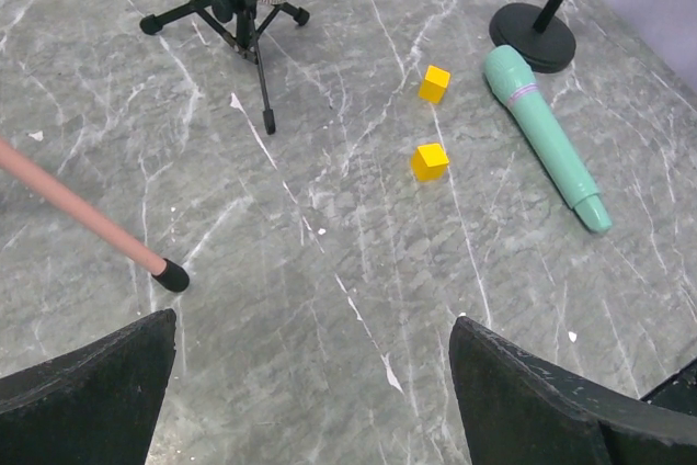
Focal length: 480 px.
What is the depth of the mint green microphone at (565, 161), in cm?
53.0
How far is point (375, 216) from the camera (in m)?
0.439
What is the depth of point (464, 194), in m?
0.473
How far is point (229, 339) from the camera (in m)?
0.361
